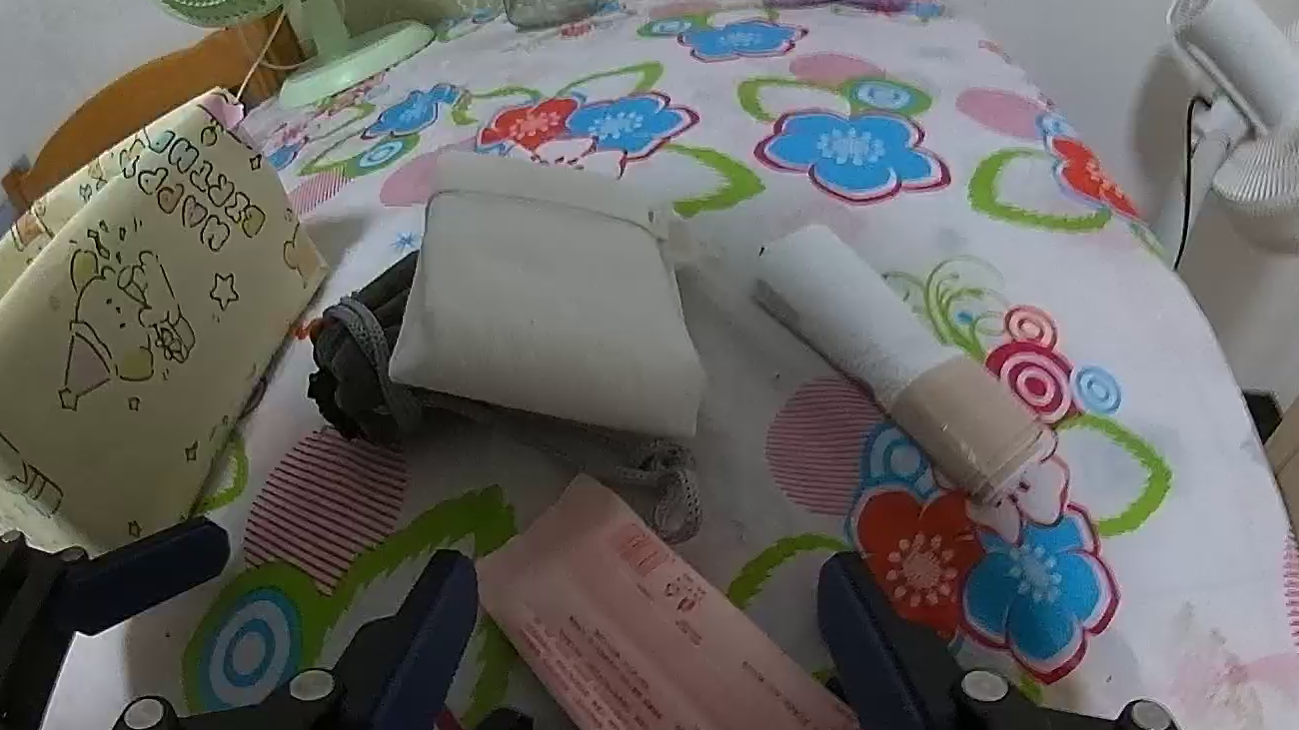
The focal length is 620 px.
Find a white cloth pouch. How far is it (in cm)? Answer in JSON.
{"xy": [543, 300], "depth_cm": 12.9}
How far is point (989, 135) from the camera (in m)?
0.23
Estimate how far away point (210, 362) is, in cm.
17.1
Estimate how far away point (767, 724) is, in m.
0.10
